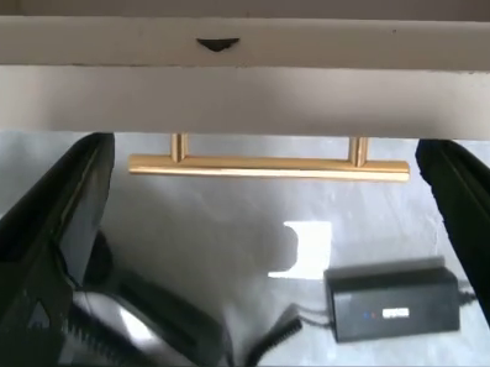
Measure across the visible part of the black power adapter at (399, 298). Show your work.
True size: about 12.6 cm
Edge pixels: (395, 261), (404, 335)
Size in the image = sqrt((404 - 395)^2 + (335 - 261)^2) = 75 px
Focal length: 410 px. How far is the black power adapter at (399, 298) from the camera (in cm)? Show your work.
Distance from the camera = focal length * true size / size in the image = 410 * 12.6 / 75 = 68.9 cm
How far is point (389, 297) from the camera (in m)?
0.661
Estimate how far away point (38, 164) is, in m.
0.669
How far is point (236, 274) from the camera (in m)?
0.694
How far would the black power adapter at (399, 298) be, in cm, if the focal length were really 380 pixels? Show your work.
Distance from the camera = focal length * true size / size in the image = 380 * 12.6 / 75 = 63.8 cm
